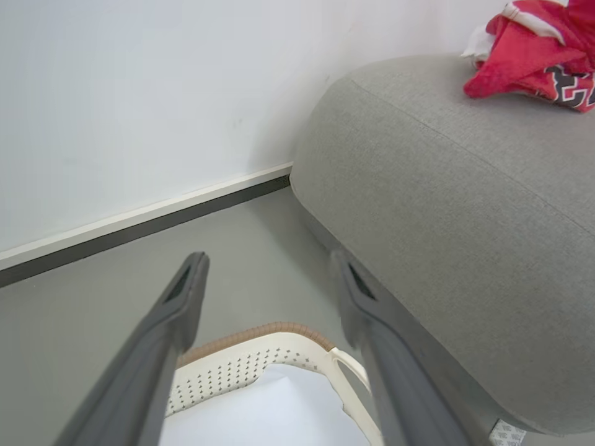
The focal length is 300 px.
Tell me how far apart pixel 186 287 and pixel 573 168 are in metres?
0.42

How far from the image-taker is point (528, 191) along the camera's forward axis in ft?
1.12

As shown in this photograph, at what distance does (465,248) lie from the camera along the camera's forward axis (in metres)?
0.37

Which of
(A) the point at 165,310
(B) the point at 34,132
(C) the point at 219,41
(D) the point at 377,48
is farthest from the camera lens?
(D) the point at 377,48

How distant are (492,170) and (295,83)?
1.249 feet

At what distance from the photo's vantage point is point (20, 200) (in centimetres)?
38.2

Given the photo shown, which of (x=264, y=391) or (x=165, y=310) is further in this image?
(x=264, y=391)

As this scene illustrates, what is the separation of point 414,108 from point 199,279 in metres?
0.41

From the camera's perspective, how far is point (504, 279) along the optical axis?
1.150 ft

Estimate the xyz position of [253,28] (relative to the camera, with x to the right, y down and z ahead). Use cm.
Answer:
(-6.6, -29.6, 46.2)

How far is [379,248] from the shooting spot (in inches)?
18.43

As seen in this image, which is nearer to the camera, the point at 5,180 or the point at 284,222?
the point at 5,180

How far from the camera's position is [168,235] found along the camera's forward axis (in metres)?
0.59

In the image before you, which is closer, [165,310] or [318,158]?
[165,310]

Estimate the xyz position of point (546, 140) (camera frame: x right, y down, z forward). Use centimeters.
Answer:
(28.2, -9.4, 37.1)

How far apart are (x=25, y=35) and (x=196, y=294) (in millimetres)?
397

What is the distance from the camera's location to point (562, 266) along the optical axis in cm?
31.6

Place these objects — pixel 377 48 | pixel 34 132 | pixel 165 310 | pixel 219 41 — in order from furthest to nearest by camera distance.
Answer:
pixel 377 48 → pixel 219 41 → pixel 34 132 → pixel 165 310

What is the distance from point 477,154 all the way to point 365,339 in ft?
1.19

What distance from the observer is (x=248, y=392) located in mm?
394

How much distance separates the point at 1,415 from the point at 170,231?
14.91 inches

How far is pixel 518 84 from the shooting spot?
391 mm

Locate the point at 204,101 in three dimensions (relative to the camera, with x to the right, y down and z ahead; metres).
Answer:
(-0.150, -0.198, 0.485)
